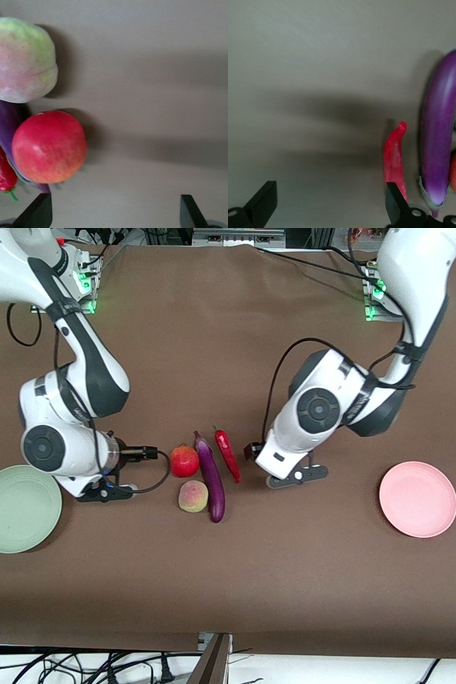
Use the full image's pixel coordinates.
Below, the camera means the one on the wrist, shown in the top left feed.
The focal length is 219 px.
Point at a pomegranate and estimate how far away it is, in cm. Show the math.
Pixel: (49, 147)
Edges: (12, 152), (86, 143)
Span in the image = sqrt((86 - 12)^2 + (152 - 143)^2) = 75 px
True span ≈ 7.4 cm
Depth = focal length * true span / span in the image = 219 * 7.4 / 75 = 21.6 cm
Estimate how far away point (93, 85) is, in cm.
24.4
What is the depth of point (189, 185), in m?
0.274
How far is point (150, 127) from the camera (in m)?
0.252
